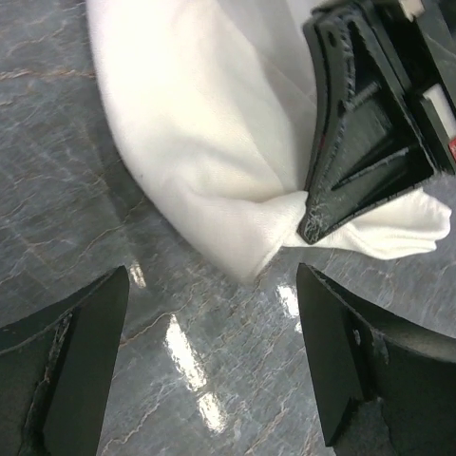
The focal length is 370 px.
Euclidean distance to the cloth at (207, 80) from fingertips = 12.8 centimetres
